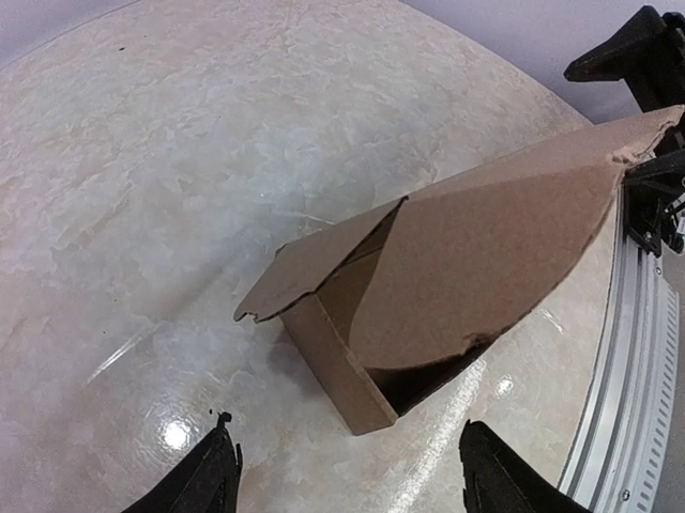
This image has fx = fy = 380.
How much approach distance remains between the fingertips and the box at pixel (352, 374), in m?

0.067 m more.

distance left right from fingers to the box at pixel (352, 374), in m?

From here, 0.003 m to the right.

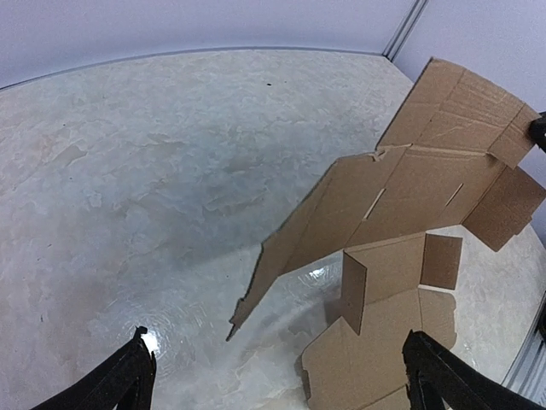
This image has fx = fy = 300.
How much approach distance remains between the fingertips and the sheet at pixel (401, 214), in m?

0.131 m more.

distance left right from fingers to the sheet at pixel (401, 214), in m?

From here, 0.098 m to the right.

